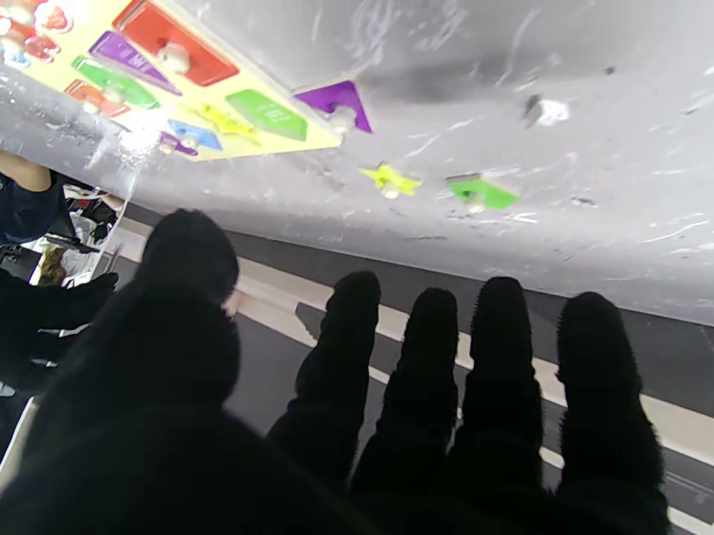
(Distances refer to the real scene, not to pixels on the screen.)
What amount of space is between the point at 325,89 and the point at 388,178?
89 millimetres

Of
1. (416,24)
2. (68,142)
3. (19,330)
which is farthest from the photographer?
(68,142)

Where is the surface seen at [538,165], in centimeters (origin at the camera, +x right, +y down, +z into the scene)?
(8.7, -4.9, 19.3)

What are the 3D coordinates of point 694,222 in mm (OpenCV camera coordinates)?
(168, -22, 198)

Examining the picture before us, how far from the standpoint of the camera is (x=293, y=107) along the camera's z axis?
213 millimetres

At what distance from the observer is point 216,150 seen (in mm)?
324

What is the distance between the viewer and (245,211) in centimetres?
56.8

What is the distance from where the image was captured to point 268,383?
27.68 inches

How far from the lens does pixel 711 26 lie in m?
0.101

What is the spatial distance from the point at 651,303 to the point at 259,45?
14.70 inches

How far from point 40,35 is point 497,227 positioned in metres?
0.304

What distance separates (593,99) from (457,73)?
0.159ft

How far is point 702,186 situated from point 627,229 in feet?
0.203

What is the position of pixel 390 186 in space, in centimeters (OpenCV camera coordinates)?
(2.3, -5.4, 27.1)

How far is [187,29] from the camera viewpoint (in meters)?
0.175

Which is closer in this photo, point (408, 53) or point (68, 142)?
point (408, 53)

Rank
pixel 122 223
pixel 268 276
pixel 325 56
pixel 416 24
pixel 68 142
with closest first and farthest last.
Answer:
1. pixel 416 24
2. pixel 325 56
3. pixel 68 142
4. pixel 268 276
5. pixel 122 223

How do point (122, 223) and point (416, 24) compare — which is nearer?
point (416, 24)

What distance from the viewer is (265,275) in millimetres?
762

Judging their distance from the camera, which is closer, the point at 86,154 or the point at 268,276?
the point at 86,154

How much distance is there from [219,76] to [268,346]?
575mm

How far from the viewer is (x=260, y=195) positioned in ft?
1.431

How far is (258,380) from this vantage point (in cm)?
72.0
